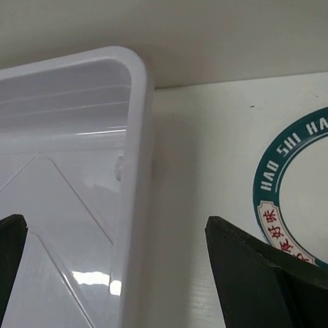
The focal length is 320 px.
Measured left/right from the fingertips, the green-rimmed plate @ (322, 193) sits seven inches right.
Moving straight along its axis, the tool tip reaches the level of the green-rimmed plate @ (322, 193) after four inches.
